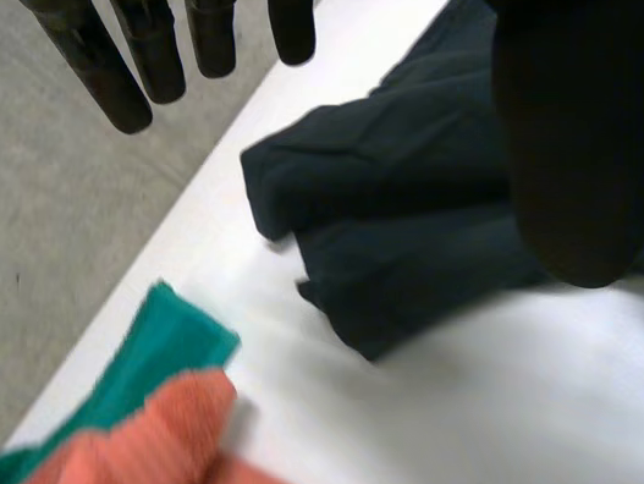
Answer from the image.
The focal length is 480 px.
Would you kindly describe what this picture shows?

A black gripper is held above a white surface with a dark, crumpled fabric item, a teal cloth and an orange cloth on it, with a grey floor to the side.

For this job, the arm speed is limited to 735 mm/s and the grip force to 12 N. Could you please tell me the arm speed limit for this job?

735 mm/s

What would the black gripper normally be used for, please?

Grasping and holding objects

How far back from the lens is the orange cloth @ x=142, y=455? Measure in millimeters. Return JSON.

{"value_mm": 240}

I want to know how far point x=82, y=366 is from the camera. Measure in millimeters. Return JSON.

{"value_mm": 527}

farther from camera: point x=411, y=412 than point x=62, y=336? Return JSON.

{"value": false}

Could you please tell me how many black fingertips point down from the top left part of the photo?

Four

